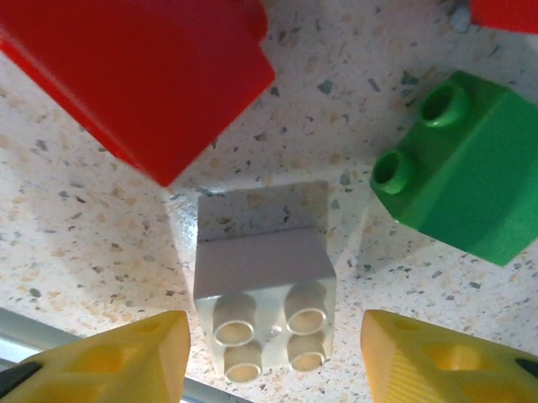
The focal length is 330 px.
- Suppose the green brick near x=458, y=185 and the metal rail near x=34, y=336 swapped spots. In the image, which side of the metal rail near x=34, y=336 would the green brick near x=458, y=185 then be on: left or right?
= left
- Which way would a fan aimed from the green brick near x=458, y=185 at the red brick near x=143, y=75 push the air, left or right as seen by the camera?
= left
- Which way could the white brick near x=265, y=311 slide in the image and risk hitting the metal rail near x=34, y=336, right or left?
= left
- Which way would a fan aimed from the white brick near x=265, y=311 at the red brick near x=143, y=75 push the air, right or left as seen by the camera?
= left
